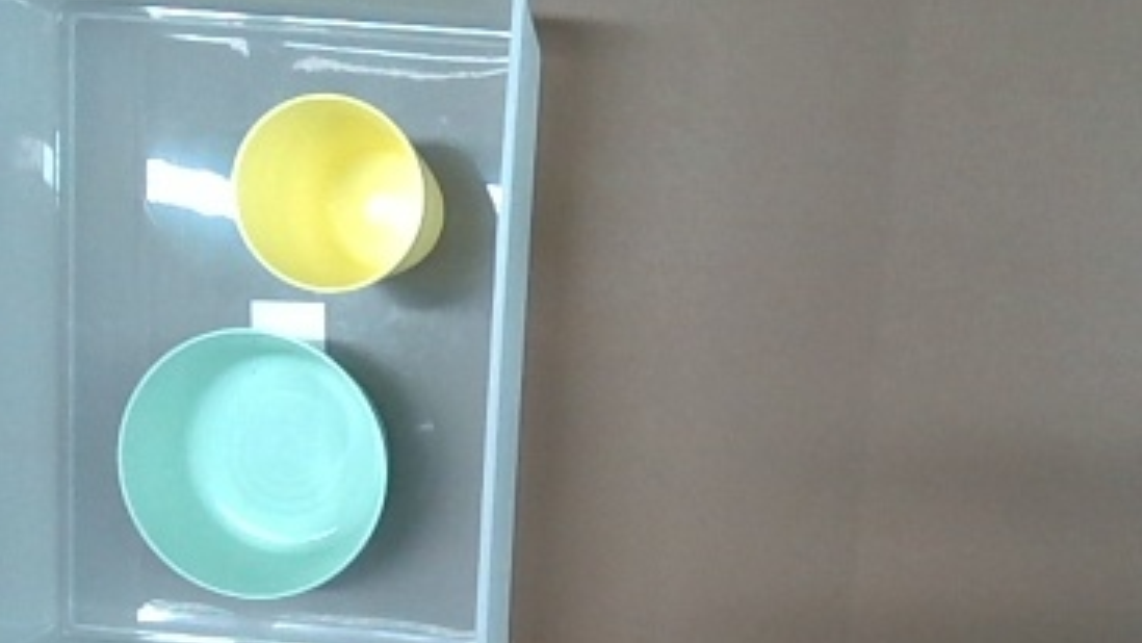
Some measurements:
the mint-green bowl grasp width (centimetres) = 11.6
